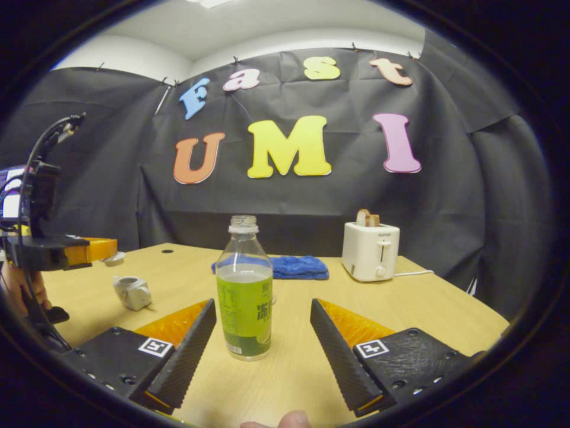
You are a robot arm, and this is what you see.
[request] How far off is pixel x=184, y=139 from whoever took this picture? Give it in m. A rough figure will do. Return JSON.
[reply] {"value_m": 0.93}
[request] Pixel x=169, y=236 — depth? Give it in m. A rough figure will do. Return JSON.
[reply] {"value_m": 0.91}
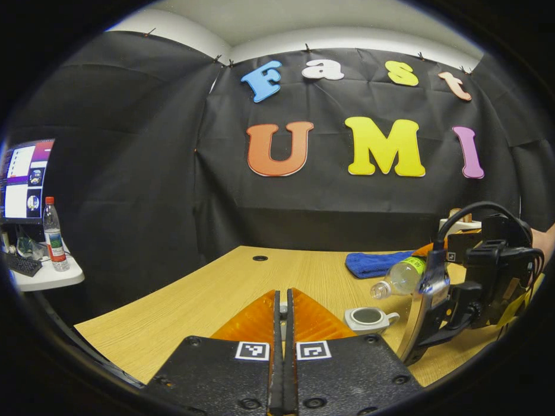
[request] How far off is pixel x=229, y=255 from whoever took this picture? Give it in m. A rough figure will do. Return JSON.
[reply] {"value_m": 0.66}
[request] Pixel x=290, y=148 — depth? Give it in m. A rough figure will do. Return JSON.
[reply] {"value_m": 0.78}
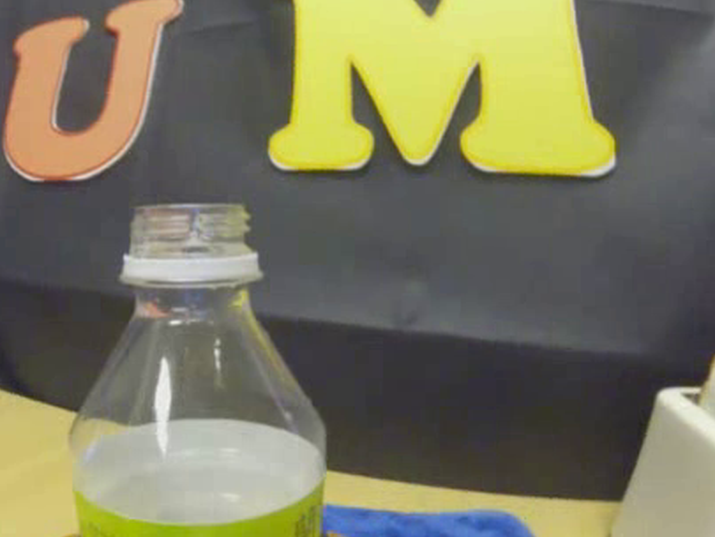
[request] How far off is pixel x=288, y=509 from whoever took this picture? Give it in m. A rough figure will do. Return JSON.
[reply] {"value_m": 0.11}
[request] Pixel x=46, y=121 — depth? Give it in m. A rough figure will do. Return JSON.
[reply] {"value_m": 0.71}
